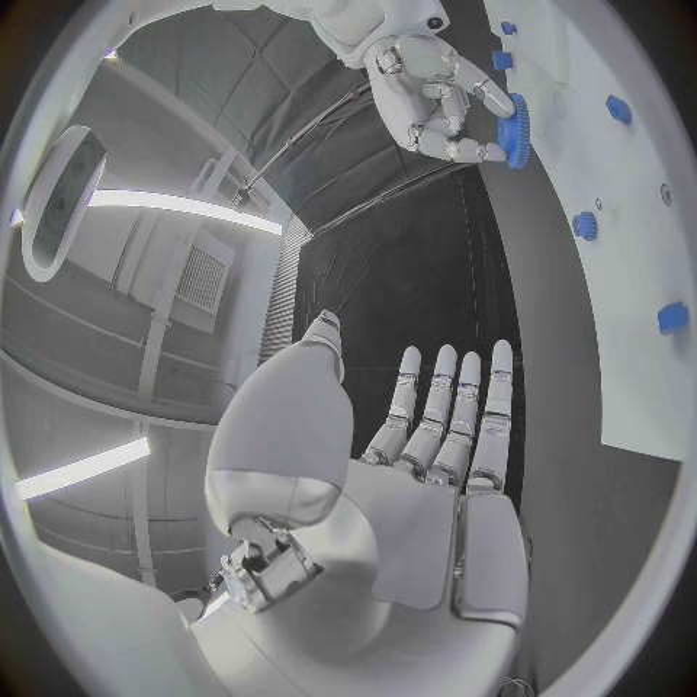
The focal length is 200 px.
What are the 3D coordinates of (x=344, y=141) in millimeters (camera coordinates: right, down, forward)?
(-33, -904, 851)

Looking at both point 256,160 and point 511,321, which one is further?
point 256,160

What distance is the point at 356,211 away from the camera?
1.26 m

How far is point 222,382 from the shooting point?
7.771 ft

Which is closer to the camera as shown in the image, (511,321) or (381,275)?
(511,321)

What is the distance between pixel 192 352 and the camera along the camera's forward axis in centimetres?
198.9

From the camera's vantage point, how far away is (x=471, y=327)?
0.66 meters

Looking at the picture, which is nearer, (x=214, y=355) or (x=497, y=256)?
(x=497, y=256)

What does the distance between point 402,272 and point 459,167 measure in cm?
59.7

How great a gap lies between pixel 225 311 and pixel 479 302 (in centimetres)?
269.2

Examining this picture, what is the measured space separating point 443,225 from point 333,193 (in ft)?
2.62

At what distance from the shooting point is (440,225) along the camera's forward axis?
77.0 centimetres

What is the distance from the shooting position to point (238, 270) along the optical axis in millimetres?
2345

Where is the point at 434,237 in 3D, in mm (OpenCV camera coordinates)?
(375, -403, 788)

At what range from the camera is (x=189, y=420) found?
5.652 feet

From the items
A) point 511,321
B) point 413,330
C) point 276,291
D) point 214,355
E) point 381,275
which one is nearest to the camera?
point 511,321

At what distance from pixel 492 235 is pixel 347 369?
824mm

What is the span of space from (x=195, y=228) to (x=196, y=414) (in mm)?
1649

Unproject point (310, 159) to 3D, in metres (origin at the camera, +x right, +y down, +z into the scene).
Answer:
(-0.243, -0.909, 0.960)

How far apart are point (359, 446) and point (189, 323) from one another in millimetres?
2280

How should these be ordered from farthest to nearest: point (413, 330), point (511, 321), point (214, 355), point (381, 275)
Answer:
point (214, 355) → point (381, 275) → point (413, 330) → point (511, 321)

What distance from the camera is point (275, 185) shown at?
1133 mm

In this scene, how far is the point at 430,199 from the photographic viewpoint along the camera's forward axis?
0.81m
